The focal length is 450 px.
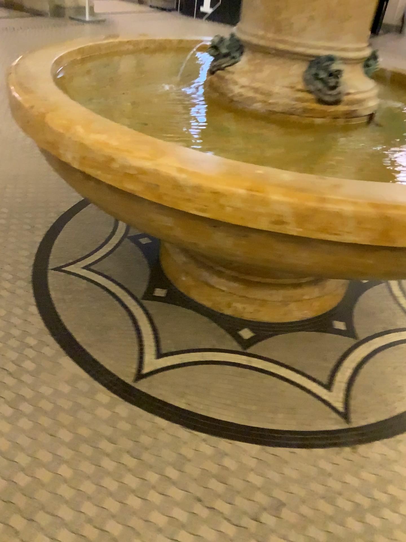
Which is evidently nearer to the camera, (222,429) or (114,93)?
(222,429)

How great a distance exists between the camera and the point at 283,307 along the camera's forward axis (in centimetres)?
175

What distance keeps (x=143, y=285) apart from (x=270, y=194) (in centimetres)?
105

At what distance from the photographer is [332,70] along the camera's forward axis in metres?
1.42

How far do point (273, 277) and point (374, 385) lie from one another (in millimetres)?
512

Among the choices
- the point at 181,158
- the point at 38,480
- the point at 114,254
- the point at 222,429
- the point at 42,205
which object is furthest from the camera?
the point at 42,205

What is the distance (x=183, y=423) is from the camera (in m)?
1.34

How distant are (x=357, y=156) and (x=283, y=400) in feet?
2.70

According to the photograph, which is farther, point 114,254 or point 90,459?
point 114,254

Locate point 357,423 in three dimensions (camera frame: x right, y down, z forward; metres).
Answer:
(0.49, 0.50, 1.41)

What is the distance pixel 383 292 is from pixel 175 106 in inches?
46.9

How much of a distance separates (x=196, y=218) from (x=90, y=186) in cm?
34

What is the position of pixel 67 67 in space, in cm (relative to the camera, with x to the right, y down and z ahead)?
(-54, -79, 178)

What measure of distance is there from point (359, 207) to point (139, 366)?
933 mm

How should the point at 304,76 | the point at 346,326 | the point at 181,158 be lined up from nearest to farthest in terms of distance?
1. the point at 181,158
2. the point at 304,76
3. the point at 346,326

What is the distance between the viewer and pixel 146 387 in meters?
1.44

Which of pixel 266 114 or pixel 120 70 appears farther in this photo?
pixel 120 70

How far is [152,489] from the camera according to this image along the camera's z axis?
3.85ft

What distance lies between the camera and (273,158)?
1.51m

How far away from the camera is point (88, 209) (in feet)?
7.66

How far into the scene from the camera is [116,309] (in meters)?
1.73

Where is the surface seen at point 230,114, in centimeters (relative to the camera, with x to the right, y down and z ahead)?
(10, -53, 157)

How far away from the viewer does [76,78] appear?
1.73 meters
